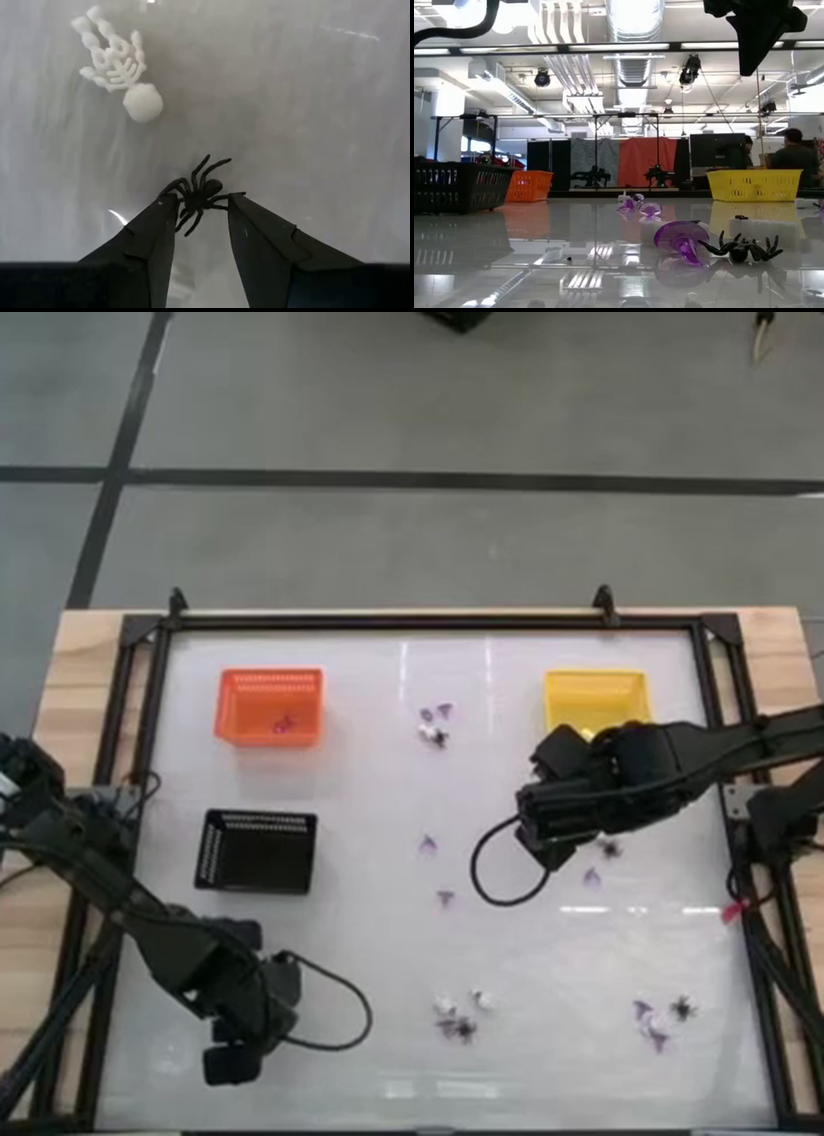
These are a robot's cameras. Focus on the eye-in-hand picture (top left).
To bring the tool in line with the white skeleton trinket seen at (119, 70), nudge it left.
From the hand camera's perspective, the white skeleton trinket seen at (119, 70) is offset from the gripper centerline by 5 centimetres up.
